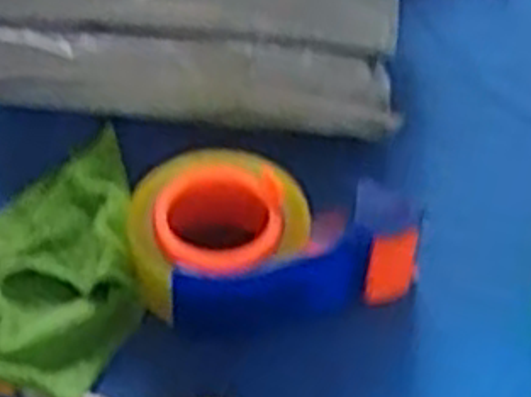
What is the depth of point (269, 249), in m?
0.657
